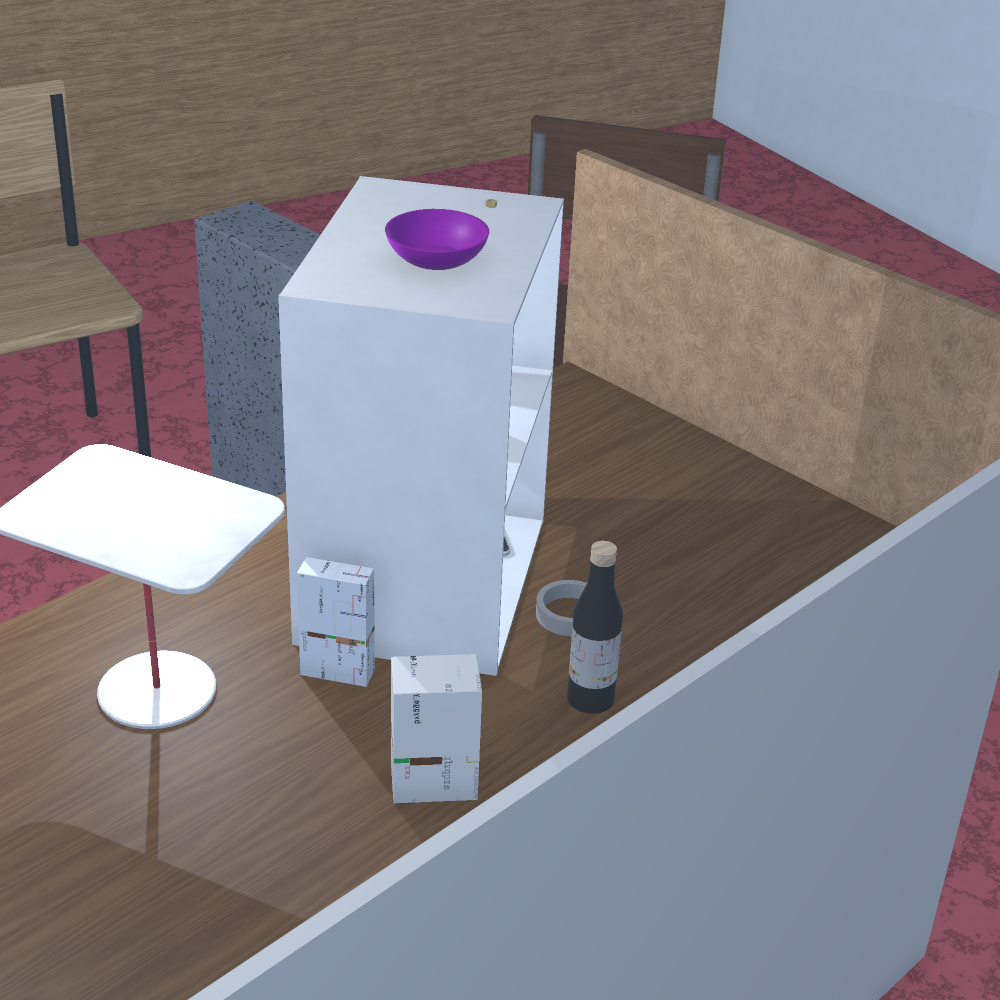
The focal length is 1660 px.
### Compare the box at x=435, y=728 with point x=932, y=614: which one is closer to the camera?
the box at x=435, y=728

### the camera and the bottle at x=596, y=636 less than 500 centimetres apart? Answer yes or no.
yes

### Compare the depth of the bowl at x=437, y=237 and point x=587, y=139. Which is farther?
point x=587, y=139

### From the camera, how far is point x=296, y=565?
208 centimetres

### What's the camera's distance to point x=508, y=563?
232 centimetres

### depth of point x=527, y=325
224 centimetres

